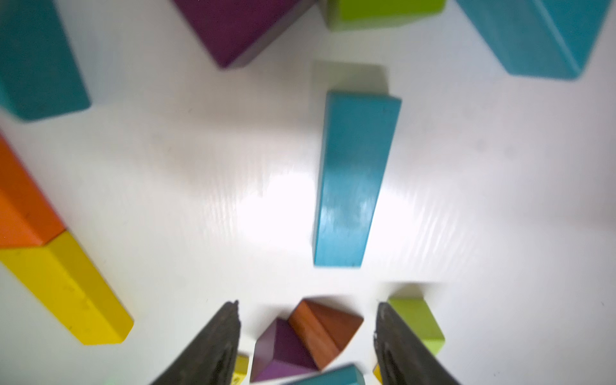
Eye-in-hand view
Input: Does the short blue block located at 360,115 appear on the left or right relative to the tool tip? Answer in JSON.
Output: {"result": "right"}
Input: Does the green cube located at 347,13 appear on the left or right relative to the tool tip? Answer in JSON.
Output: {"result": "right"}
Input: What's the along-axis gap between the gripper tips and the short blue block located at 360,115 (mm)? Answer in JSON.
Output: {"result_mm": 29}
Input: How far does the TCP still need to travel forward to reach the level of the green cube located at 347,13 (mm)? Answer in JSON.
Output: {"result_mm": 12}
